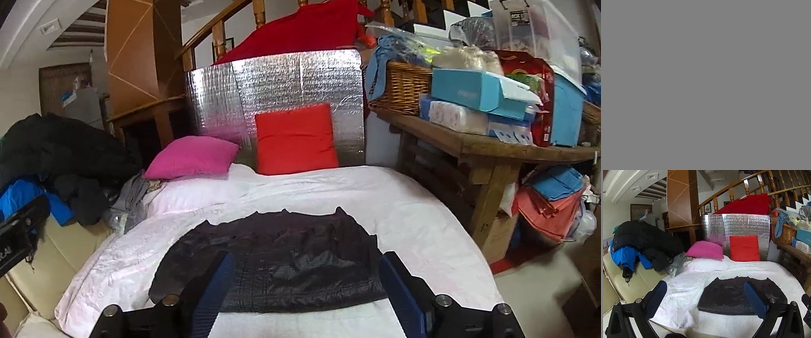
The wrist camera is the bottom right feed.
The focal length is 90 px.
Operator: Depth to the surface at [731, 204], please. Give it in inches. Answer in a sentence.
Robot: Along the camera's viewing axis, the surface at [731, 204] is 43.8 inches out.
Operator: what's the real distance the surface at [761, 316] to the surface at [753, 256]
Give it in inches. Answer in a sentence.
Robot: The straight-line distance between the surface at [761, 316] and the surface at [753, 256] is 43.7 inches.
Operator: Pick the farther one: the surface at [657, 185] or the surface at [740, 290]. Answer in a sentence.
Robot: Comparing the surface at [657, 185] with the surface at [740, 290], the object at greater depth is the surface at [657, 185].
